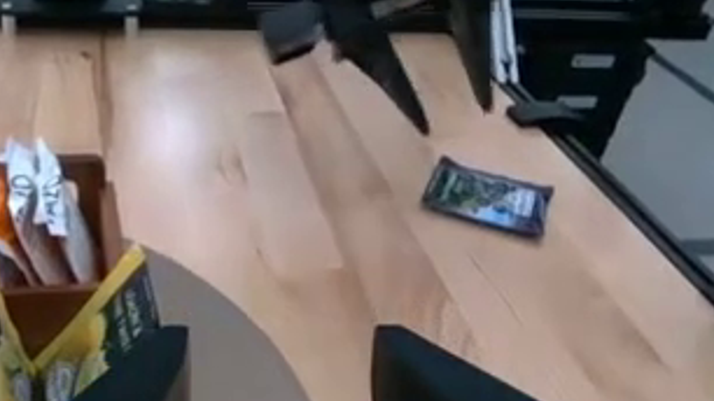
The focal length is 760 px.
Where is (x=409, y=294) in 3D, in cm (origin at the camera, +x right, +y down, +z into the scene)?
(2.6, 5.1, 41.5)

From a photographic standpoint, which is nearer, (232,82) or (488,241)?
(488,241)

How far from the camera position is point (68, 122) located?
505 mm

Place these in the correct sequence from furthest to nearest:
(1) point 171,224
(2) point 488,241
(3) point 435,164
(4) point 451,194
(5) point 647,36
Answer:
(5) point 647,36 > (3) point 435,164 > (4) point 451,194 > (2) point 488,241 > (1) point 171,224

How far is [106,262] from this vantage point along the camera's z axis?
324mm

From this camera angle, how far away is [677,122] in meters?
2.88

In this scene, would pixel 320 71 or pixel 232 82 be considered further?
pixel 320 71

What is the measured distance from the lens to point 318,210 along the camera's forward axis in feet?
1.53

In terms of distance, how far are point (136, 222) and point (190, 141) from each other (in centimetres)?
10.4

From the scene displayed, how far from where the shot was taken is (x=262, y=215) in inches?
17.81

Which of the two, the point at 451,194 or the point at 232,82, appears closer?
the point at 451,194

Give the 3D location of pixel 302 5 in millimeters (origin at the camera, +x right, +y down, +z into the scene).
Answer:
(-34, -113, 446)

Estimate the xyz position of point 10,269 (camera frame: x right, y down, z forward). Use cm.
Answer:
(-14.4, 2.8, 29.3)

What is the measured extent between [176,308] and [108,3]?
37.8cm

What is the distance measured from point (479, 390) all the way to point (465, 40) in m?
0.40

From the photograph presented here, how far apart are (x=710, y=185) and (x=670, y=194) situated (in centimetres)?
16.7

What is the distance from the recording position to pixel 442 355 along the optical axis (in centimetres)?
9.5

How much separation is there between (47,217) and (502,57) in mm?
481

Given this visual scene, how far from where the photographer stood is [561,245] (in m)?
0.48

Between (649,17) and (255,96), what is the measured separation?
45.2cm

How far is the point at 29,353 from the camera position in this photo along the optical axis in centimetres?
30.4

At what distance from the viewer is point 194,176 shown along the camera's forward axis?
47.5 centimetres

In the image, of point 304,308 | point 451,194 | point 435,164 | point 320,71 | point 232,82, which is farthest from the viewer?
point 320,71
